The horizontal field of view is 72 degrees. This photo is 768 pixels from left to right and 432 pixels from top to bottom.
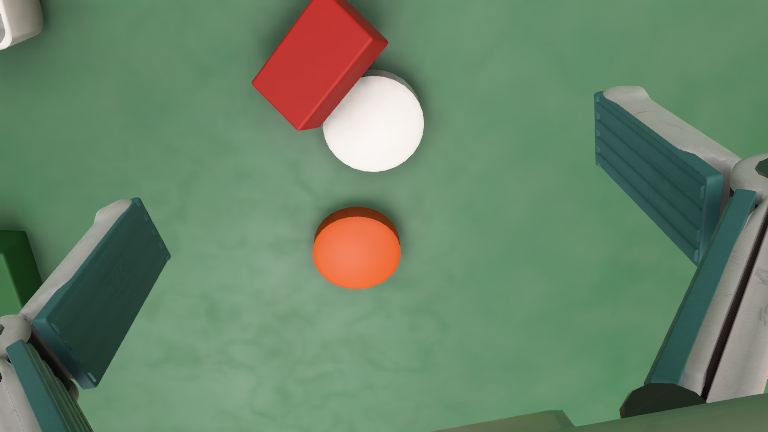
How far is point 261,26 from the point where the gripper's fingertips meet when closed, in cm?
16.8

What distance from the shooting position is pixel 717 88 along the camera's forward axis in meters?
0.326

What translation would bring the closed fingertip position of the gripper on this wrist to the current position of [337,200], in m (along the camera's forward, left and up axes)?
(0.183, 0.026, -0.002)

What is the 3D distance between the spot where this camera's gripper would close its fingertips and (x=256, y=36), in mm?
169

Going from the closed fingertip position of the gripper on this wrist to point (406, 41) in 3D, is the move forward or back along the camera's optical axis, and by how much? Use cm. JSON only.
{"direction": "forward", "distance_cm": 13.2}

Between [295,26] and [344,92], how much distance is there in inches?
1.68

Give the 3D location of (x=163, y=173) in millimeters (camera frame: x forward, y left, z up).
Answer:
(340, 141, 27)

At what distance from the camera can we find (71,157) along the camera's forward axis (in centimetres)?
33.1

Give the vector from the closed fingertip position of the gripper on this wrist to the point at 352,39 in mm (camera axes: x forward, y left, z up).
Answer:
(93, 10, 76)

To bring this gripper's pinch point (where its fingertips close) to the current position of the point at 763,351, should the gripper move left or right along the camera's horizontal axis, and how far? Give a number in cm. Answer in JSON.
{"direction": "right", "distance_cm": 6.3}

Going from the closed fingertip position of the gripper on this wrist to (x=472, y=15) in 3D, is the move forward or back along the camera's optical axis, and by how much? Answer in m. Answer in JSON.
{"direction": "forward", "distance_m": 0.126}

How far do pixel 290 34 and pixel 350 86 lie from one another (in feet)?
0.137

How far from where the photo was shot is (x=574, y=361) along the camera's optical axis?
1.453 feet

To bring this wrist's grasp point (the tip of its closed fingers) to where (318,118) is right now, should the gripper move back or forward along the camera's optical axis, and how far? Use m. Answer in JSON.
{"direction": "forward", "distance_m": 0.122}

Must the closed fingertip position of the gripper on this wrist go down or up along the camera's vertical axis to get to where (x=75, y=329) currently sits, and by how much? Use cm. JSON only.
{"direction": "down", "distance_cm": 4.0}

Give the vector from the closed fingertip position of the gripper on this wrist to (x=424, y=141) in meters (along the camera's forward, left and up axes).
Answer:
(0.164, -0.031, 0.035)

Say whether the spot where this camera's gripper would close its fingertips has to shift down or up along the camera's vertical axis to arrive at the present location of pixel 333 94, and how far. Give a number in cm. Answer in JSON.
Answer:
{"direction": "up", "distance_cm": 5.2}

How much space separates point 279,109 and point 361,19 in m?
0.064

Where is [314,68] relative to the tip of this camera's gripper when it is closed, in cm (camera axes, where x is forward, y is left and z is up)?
(10.2, 3.1, 6.4)

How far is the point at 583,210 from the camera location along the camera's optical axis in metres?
0.367
